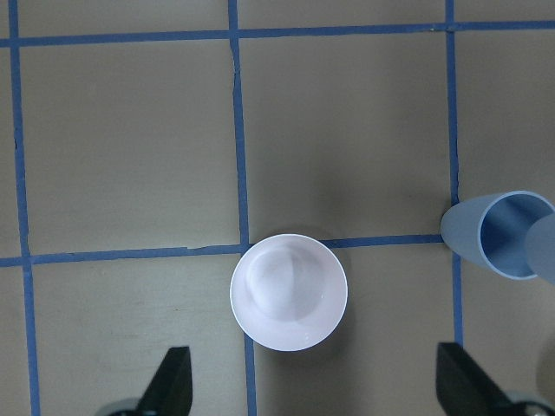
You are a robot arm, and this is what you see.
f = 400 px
[request] How far does the surface at x=152, y=29 sit from the surface at x=35, y=92? A rough figure will do. Answer in a sentence.
[reply] The distance of the surface at x=35, y=92 from the surface at x=152, y=29 is about 145 mm.
[request] How far does the surface at x=264, y=310 sit from the surface at x=307, y=61? A rough figure will do. Answer in a sentence.
[reply] The distance of the surface at x=307, y=61 from the surface at x=264, y=310 is about 282 mm.
[request] How far does the surface at x=95, y=341 sit from the surface at x=271, y=245? A rough figure will do. Answer in a sentence.
[reply] The distance of the surface at x=271, y=245 from the surface at x=95, y=341 is about 223 mm.
[request] How far off is the surface at x=307, y=61 from whoever took this picture? A rough figure will do. Answer in a sentence.
[reply] The surface at x=307, y=61 lies at roughly 447 mm from the camera.
[request] What's the distance to the surface at x=365, y=384 from the camera position? A rough figure will do. Answer in a sentence.
[reply] The photo places the surface at x=365, y=384 at a depth of 456 mm.
[request] Is the surface at x=271, y=245 nearer than 200 mm to the camera or not? True or false?
[reply] false
[request] depth from camera for the surface at x=95, y=341
A rough figure will do. Answer in a sentence.
[reply] Relative to the camera, the surface at x=95, y=341 sits at a depth of 444 mm.
